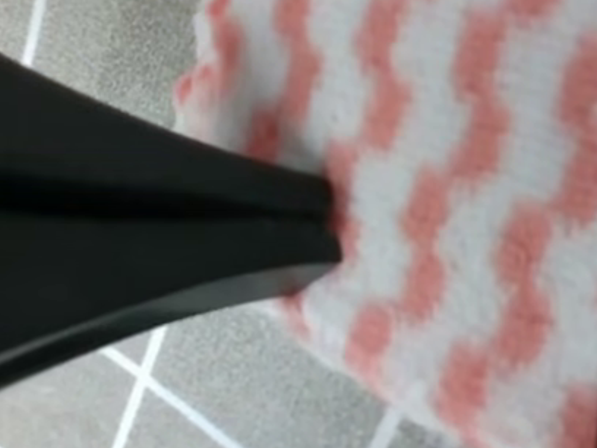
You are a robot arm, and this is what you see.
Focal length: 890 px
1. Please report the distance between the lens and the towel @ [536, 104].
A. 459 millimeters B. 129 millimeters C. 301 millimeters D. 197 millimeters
B
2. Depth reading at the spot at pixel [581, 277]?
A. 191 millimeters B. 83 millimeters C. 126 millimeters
C
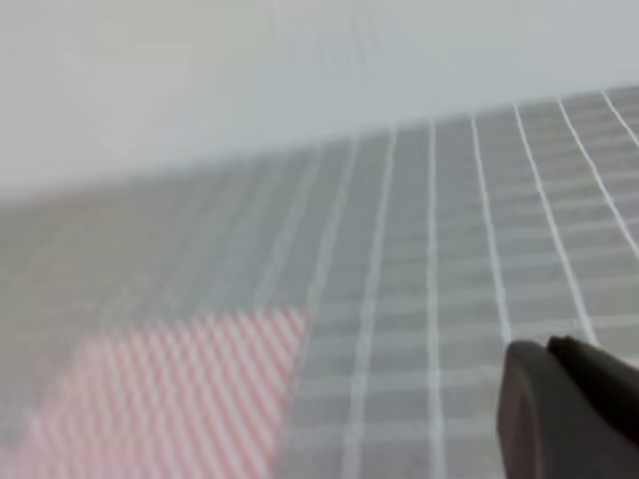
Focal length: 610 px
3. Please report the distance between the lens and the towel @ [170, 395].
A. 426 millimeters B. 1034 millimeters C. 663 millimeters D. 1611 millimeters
A
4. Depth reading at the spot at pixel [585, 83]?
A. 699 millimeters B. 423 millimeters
A
